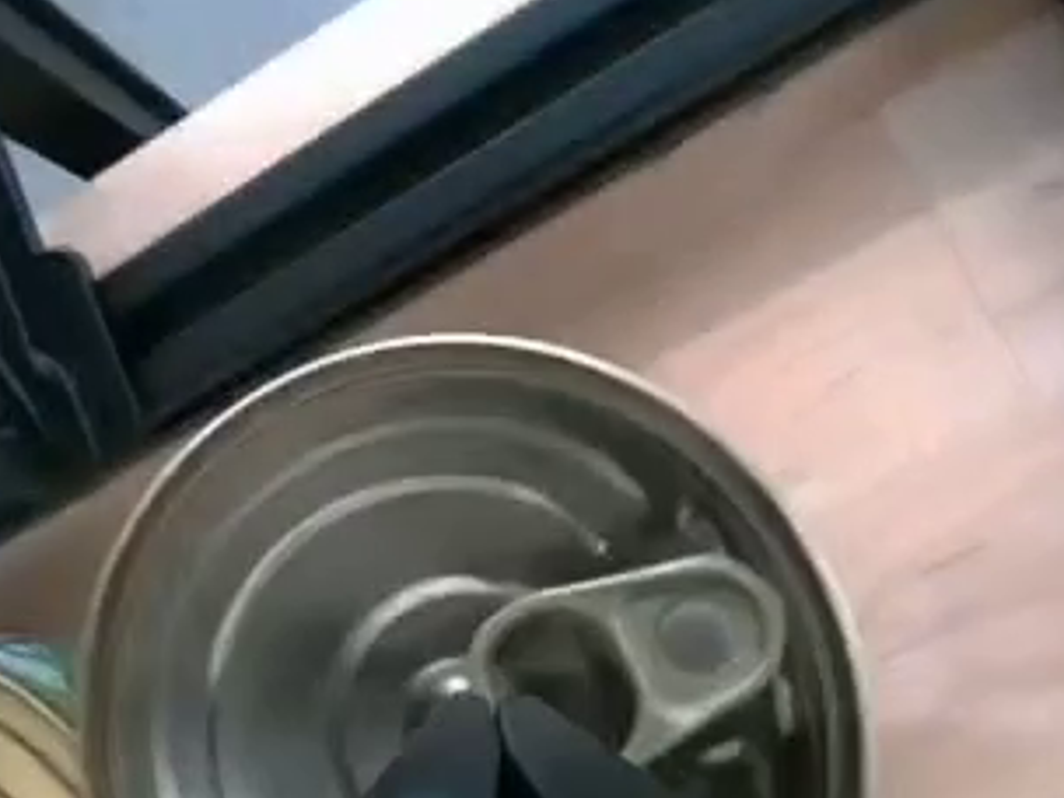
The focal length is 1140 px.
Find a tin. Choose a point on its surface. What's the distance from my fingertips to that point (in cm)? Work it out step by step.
Where the fingertips would meet: at (505, 738), depth ≈ 10.9 cm
Tin: at (418, 495), depth ≈ 13.5 cm
Ahead = object depth - fingertip depth = 13.5 - 10.9 = 2.6 cm
Right of the fingertips ≈ -0.8 cm
Down from the fingertips ≈ -2.4 cm
Total distance = √(ahead² + right² + down²) = √(2.6² + (-0.8)² + (-2.4)²) = 3.6 cm
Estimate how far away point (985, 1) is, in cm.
14.4
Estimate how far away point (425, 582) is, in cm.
13.8
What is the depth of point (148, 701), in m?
0.13
